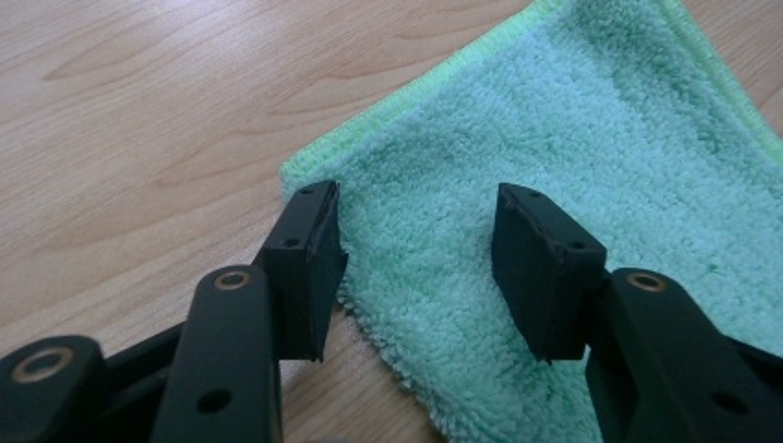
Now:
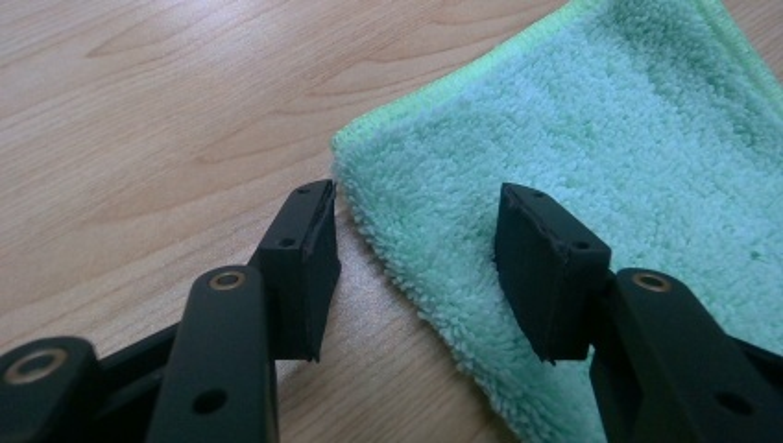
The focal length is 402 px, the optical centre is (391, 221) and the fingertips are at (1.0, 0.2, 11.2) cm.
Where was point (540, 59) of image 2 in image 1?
[502, 65]
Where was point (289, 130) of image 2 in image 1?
[249, 150]
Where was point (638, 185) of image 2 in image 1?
[595, 198]
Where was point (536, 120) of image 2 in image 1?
[495, 134]
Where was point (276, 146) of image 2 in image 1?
[235, 167]
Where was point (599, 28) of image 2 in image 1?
[562, 31]
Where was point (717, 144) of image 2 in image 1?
[681, 152]
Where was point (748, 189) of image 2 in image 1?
[710, 200]
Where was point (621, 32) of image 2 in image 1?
[585, 35]
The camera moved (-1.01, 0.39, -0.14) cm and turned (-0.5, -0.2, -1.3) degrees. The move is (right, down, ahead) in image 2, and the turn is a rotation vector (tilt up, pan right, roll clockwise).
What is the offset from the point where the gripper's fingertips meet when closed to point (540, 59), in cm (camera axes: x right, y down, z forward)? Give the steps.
In image 1: (502, 65)
Lens distortion: small
Corrected for the turn = (502, 65) rotated by (0.5, 0.2, 1.3) degrees = (507, 63)
Shift in x = 507 - 540 = -33 px
Pixels from centre = 507 - 391 = 116 px
Depth = (focal length * move right - pixels from centre * move ahead) / shift = (402 * (-1.01) - 116 * (-0.14)) / (-33) = (-406.02 - (-16.24)) / (-33) = -389.78 / (-33) = 11.8 cm
Right of the camera = (x - centre x) * depth / focal length = (540 - 391) * 11.8 / 402 = 4.4 cm
Down from the camera = (y - centre y) * depth / focal length = (59 - 221) * 11.8 / 402 = -4.8 cm
From the fingertips = (right, down, depth) - fingertips = (4.4, -4.8, 11.8) - (1.0, 0.2, 11.2) = (3.4, -5.0, 0.6) cm
If I closed now, would that point be between the fingertips? no
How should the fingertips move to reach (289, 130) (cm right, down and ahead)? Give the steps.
In image 1: (249, 150)
Lens distortion: small
Corrected for the turn = (249, 150) rotated by (0.5, 0.2, 1.3) degrees = (252, 143)
Shift in x = 252 - 289 = -37 px
Pixels from centre = 252 - 391 = -139 px
Depth = (focal length * move right - pixels from centre * move ahead) / shift = (402 * (-1.01) - (-139) * (-0.14)) / (-37) = (-406.02 - 19.46) / (-37) = -425.48 / (-37) = 11.5 cm
Right of the camera = (x - centre x) * depth / focal length = (289 - 391) * 11.5 / 402 = -2.9 cm
Down from the camera = (y - centre y) * depth / focal length = (130 - 221) * 11.5 / 402 = -2.6 cm
From the fingertips = (right, down, depth) - fingertips = (-2.9, -2.6, 11.5) - (1.0, 0.2, 11.2) = (-3.9, -2.8, 0.3) cm
If I closed now, would that point be between the fingertips? no
